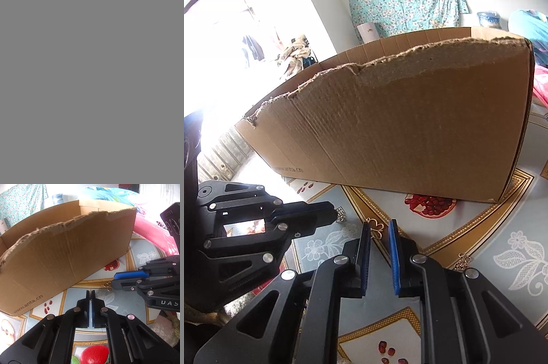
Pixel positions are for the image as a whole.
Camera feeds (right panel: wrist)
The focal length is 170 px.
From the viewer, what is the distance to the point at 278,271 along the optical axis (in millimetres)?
90

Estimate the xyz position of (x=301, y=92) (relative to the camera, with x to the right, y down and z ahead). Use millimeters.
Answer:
(-42, -56, 93)

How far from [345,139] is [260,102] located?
0.640 feet

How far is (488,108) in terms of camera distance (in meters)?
0.057

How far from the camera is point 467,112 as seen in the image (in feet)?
0.212

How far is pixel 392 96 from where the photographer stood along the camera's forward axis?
7.6cm

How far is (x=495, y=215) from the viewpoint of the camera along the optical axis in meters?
0.099

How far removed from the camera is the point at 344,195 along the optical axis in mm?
174

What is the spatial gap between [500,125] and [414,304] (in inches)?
4.55

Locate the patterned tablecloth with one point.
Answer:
(520,224)

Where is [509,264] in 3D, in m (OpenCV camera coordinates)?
(0.090, 0.052, 0.070)

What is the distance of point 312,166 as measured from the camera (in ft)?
0.571

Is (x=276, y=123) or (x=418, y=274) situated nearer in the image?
(x=418, y=274)

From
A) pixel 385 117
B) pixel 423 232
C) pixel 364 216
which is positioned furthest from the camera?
pixel 364 216

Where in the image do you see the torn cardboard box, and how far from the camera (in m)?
(408, 126), 0.088 m

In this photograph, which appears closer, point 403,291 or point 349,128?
point 403,291

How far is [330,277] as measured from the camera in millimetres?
66

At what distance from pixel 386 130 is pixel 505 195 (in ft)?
0.343

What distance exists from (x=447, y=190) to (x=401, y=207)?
0.041 metres
